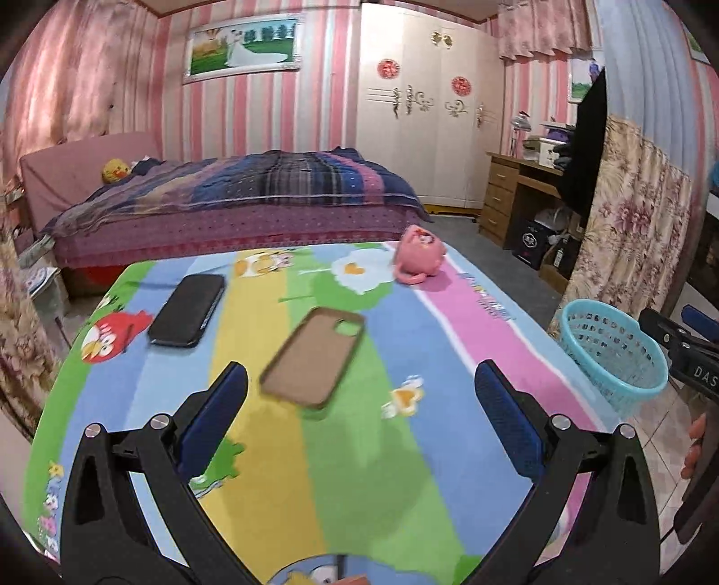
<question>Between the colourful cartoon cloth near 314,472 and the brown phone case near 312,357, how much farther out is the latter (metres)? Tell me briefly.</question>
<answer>About 0.108 m further away.</answer>
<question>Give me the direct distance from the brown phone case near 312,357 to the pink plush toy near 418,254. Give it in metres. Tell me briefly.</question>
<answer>0.239 m or so.</answer>
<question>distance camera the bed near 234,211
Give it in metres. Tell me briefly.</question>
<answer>1.038 m.</answer>
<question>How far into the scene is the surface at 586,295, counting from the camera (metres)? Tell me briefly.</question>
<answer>0.696 m from the camera.</answer>
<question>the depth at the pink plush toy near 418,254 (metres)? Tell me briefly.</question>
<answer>Close to 0.432 m.</answer>
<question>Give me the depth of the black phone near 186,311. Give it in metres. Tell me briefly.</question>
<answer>Maybe 0.321 m.</answer>
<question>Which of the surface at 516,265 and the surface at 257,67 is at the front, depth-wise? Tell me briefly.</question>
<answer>The surface at 516,265 is closer to the camera.</answer>
